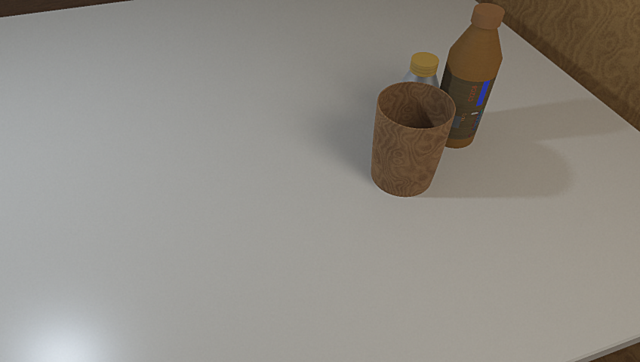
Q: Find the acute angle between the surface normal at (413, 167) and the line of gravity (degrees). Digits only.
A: 88
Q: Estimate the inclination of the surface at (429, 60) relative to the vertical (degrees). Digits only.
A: 90
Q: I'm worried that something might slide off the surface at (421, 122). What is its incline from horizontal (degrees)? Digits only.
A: 88
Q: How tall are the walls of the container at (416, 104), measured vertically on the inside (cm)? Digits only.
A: 9.9
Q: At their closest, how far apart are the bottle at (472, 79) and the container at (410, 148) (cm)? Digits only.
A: 3.6
